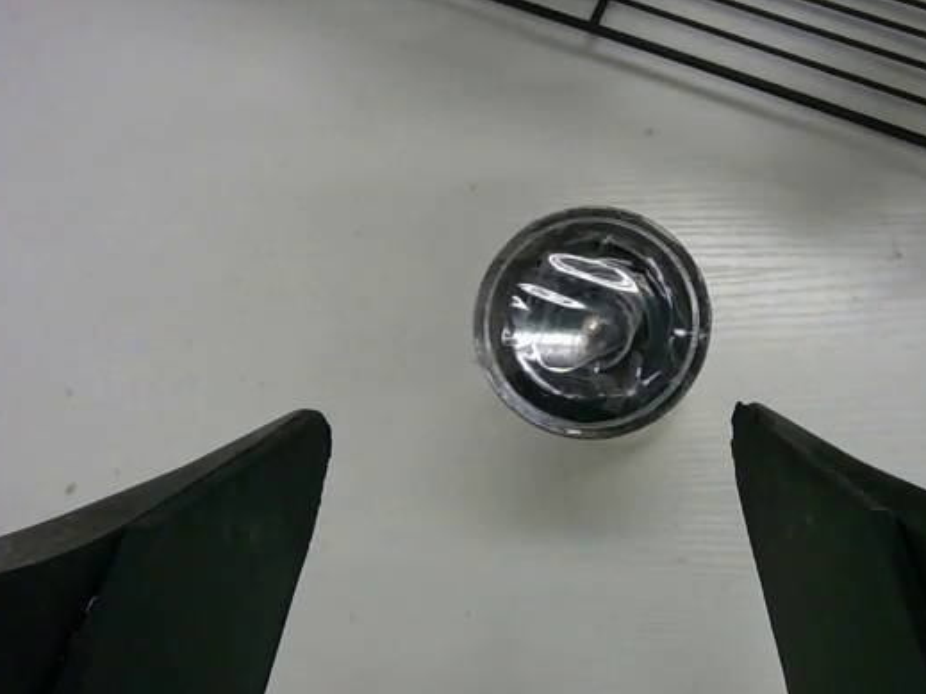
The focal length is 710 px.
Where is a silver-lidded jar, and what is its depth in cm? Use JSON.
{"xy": [591, 311], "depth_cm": 18.4}
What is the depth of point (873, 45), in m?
0.33
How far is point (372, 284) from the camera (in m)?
0.34
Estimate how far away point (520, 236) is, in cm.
19.3
